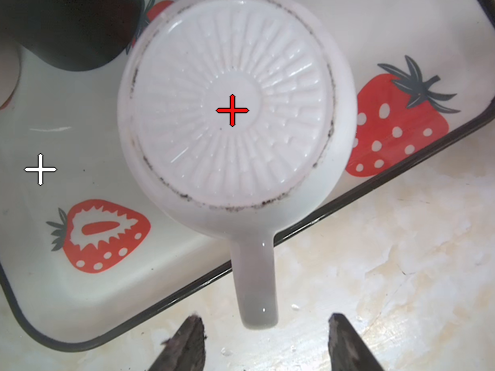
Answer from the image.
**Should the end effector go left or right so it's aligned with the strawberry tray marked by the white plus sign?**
Pretty sure it's left.

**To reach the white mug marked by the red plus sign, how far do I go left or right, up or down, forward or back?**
The white mug marked by the red plus sign is 1.0 cm to the left, 6.6 cm up and 3.4 cm forward.

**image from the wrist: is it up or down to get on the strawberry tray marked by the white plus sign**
Looks like up.

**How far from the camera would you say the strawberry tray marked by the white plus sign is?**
18.6 cm or so.

